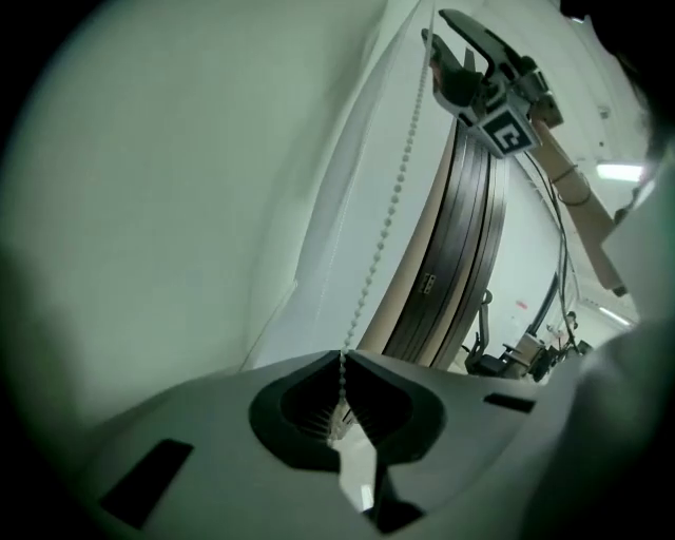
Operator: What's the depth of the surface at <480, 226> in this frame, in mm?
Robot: Roughly 502 millimeters from the viewpoint.
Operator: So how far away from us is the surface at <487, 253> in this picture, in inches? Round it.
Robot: About 21 inches from the camera.
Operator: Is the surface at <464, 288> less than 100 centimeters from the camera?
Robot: yes
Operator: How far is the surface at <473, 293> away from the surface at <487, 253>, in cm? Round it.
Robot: roughly 19 centimeters
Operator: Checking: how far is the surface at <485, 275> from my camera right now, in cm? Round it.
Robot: It's about 57 centimeters away.
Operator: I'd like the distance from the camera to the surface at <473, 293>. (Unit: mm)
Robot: Looks like 595 millimeters.
